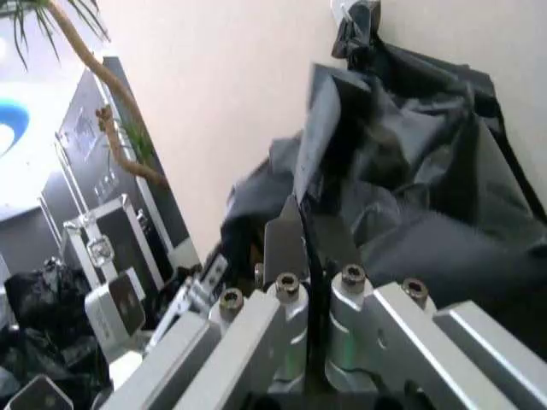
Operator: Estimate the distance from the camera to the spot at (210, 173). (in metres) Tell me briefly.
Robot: I'd say 0.701 metres.
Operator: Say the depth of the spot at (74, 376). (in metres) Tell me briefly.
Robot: It's roughly 0.828 metres from the lens.
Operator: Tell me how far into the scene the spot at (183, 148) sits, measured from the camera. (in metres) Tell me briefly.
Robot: 0.730 metres or so.
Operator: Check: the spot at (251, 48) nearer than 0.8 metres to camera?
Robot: yep
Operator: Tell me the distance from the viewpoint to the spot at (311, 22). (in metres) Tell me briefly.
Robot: Maybe 0.467 metres.
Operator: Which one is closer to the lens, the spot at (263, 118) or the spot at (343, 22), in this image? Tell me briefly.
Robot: The spot at (343, 22) is the nearer one.
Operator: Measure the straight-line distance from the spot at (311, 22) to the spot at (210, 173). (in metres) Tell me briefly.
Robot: Around 0.363 metres, point to point.
